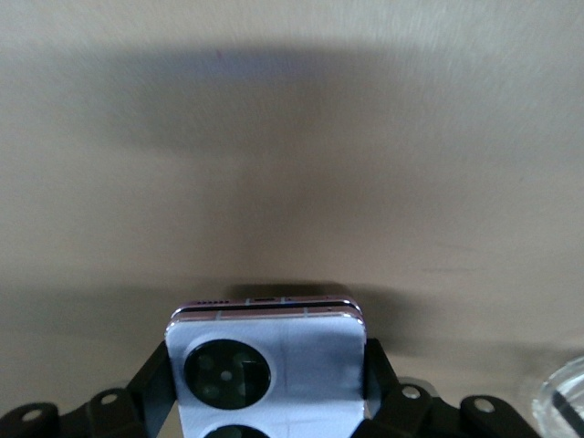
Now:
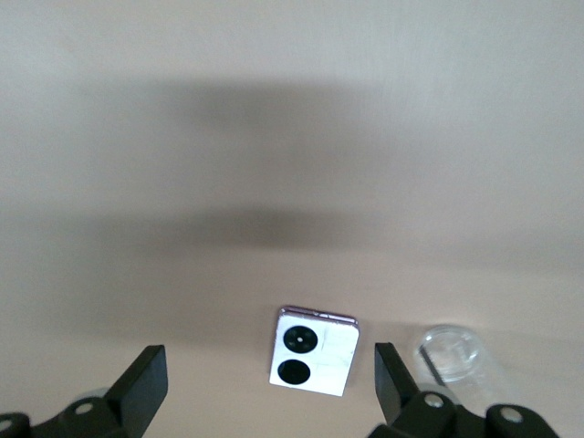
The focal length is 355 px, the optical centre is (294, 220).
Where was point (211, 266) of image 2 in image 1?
[98, 227]
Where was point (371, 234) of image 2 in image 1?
[467, 139]
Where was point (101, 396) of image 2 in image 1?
on the gripper
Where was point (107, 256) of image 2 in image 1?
out of view
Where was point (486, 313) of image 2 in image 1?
out of view
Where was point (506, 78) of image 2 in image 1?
out of view
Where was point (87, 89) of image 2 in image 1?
out of view
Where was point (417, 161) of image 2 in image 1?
out of view
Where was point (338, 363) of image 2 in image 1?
hidden
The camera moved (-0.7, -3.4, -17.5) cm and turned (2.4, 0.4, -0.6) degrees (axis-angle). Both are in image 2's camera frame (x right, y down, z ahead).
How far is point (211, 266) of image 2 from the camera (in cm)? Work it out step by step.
In image 1: (98, 227)
Lens distortion: small
Corrected for the turn = (98, 227) rotated by (-2.4, -0.4, 0.6) degrees = (94, 240)
Parallax in x = 94 - 211 = -117 px
Pixels from centre = 94 - 294 = -200 px
Depth = (focal length * move right - pixels from centre * move ahead) / parallax = (355 * (-0.7) - (-200) * (-17.5)) / (-117) = (-248.5 - 3500) / (-117) = -3748.5 / (-117) = 32.0 cm
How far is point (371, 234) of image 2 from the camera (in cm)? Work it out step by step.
In image 1: (467, 139)
Lens distortion: small
Corrected for the turn = (467, 139) rotated by (-2.4, -0.4, 0.6) degrees = (463, 157)
Parallax in x = 463 - 371 = 92 px
Pixels from centre = 463 - 294 = 169 px
Depth = (focal length * move right - pixels from centre * move ahead) / parallax = (355 * (-0.7) - 169 * (-17.5)) / 92 = (-248.5 - (-2957.5)) / 92 = 2709 / 92 = 29.4 cm
